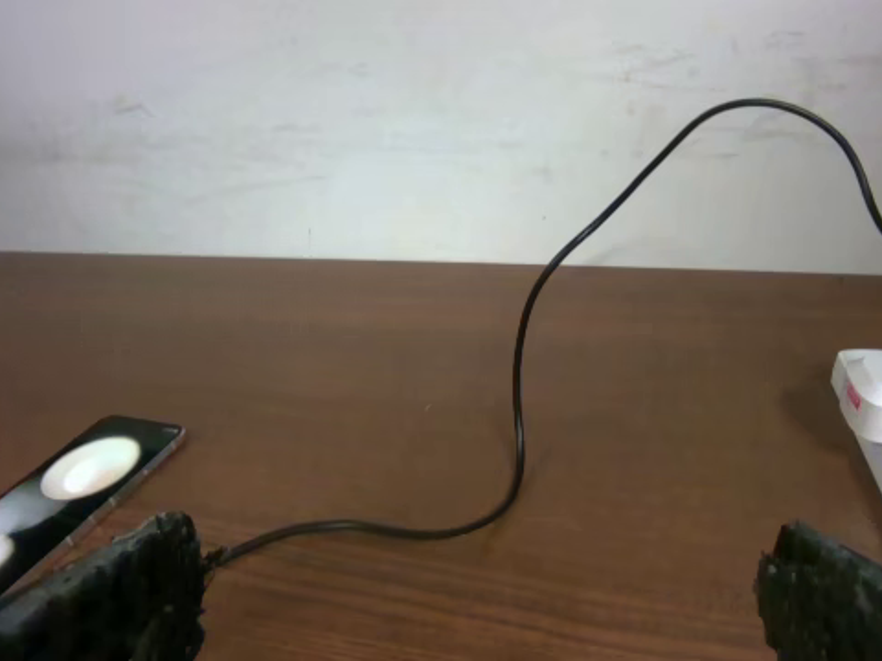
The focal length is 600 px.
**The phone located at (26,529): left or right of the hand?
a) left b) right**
a) left

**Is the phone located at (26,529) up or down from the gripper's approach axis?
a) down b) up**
a) down

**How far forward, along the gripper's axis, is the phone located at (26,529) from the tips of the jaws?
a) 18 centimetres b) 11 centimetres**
a) 18 centimetres

